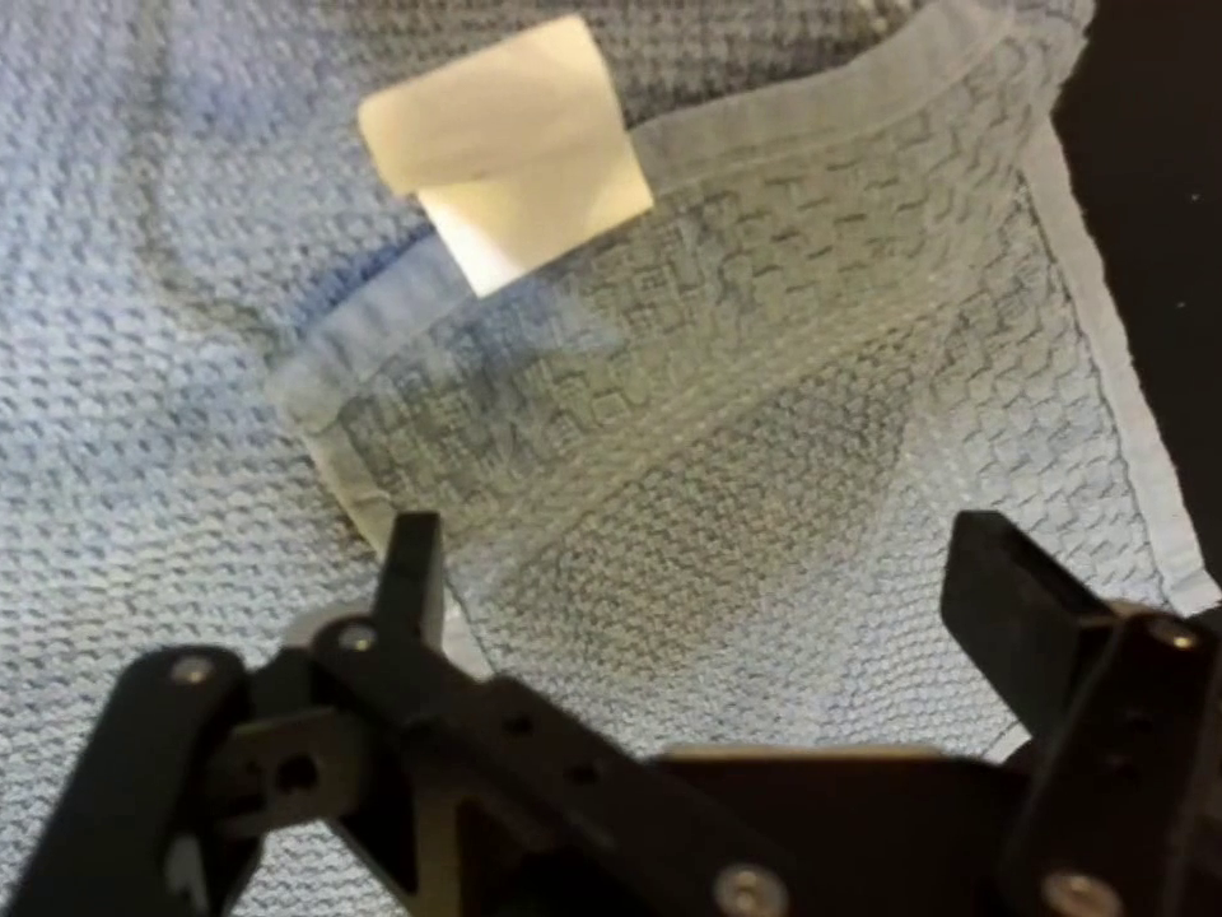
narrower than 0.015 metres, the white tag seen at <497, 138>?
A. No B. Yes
A. No
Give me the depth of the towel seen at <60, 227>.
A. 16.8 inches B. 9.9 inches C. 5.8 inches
C. 5.8 inches
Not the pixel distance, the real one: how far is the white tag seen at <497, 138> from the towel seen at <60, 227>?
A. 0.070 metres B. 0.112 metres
A. 0.070 metres
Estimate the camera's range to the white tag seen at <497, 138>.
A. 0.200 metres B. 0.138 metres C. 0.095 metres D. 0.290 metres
B. 0.138 metres
